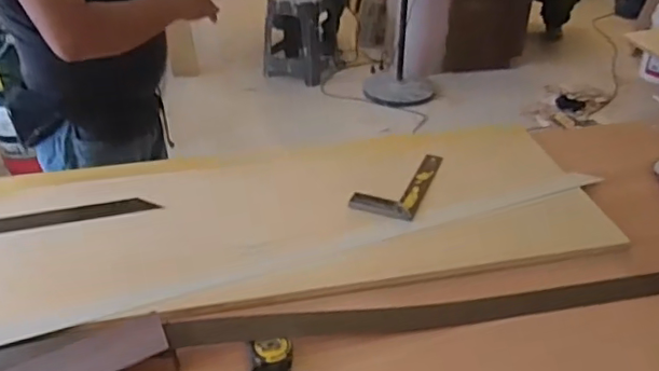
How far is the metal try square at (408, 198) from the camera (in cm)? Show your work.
Edges: (349, 208), (443, 159)
Actual size ≈ 21.8 cm
Size in the image = √((443 - 349)² + (208 - 159)²) = 106 px
Focal length ≈ 600 px
Distance = focal length × actual size / size in the image = 600 × 21.8 / 106 = 123.4 cm
